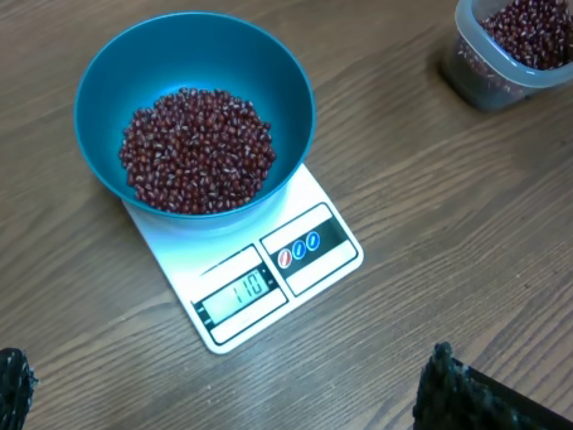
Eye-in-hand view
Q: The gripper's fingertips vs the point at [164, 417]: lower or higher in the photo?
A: Higher.
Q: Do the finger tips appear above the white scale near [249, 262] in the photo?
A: No.
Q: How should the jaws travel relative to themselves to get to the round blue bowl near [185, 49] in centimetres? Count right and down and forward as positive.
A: (-3.7, -5.6, 29.3)
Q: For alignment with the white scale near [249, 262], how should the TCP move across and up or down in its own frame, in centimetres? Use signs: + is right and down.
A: (1.5, 10.0)
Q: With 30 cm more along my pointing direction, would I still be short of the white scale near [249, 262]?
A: No.
